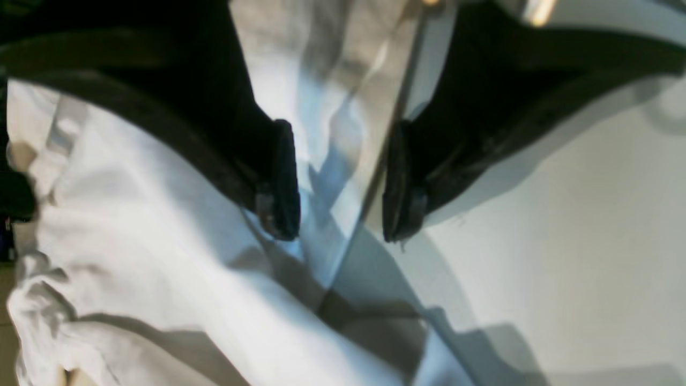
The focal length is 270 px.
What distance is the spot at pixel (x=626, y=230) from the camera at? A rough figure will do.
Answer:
roughly 8 cm
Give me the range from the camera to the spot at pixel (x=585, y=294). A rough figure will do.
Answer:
roughly 9 cm
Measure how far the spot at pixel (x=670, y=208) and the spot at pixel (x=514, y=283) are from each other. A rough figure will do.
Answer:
roughly 5 cm
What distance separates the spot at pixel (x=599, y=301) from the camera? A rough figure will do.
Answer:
roughly 8 cm
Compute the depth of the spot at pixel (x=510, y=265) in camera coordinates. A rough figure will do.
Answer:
roughly 10 cm
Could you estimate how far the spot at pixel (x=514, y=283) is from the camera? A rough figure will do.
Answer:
roughly 10 cm
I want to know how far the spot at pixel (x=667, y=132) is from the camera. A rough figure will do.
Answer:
roughly 8 cm
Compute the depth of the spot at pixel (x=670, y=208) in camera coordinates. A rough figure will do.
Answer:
roughly 8 cm
